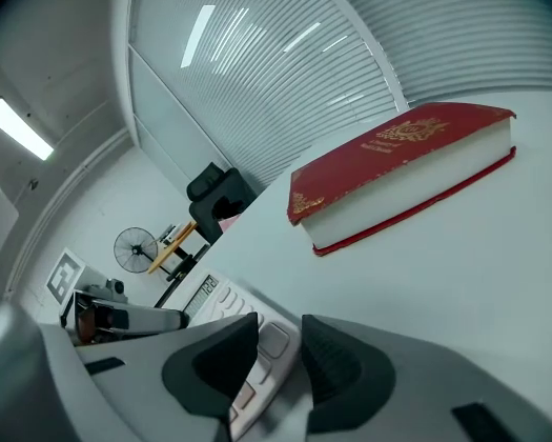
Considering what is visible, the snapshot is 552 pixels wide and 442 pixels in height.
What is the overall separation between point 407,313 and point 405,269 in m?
0.033

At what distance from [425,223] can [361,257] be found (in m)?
0.066

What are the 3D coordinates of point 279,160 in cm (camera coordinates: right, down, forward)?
(1.8, -35.9, 91.9)

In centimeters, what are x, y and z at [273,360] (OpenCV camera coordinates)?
(-0.2, 9.6, 8.6)

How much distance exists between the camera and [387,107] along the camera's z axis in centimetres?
41.5

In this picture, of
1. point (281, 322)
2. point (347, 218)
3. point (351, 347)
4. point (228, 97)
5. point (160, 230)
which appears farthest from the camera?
point (160, 230)

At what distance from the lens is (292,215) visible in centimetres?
14.2

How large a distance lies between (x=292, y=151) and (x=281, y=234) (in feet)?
2.272

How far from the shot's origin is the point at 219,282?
0.157m

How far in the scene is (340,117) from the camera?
1.791 ft

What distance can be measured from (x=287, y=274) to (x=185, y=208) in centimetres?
346.7

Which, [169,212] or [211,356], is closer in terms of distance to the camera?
[211,356]

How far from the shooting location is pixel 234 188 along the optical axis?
3.746 ft

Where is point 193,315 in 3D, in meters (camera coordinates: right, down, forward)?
(-0.092, 0.102, 0.146)

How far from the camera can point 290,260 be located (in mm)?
184

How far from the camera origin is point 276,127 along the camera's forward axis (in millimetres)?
760

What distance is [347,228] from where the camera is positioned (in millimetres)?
134

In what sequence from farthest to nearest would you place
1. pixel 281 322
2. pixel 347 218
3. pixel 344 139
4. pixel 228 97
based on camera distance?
pixel 228 97 → pixel 344 139 → pixel 347 218 → pixel 281 322

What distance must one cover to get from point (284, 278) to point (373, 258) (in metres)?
0.094

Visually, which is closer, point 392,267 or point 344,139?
point 392,267

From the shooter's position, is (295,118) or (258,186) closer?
(295,118)

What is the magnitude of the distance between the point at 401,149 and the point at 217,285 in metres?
0.226

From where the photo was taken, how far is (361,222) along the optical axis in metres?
0.129
